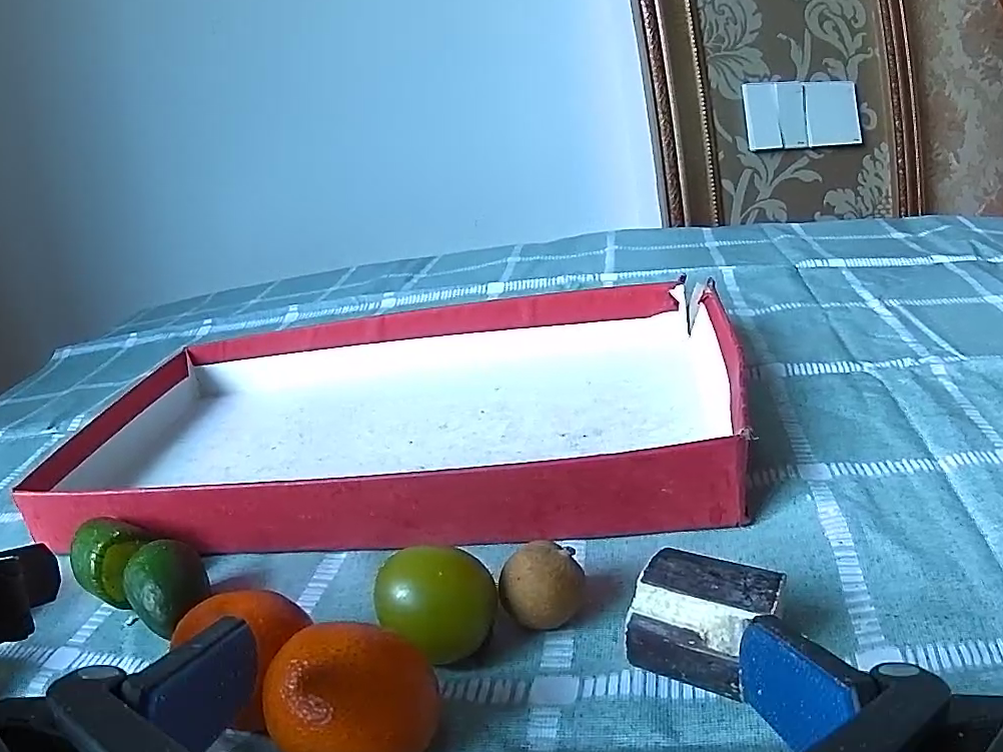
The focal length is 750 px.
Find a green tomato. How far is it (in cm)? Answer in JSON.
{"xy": [433, 600], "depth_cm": 20.0}
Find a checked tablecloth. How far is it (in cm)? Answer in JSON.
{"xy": [957, 419], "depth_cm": 28.4}
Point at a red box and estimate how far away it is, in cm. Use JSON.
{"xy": [387, 514], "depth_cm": 26.0}
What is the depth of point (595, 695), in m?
0.191
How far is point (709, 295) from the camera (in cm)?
37.6
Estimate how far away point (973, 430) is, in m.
0.274
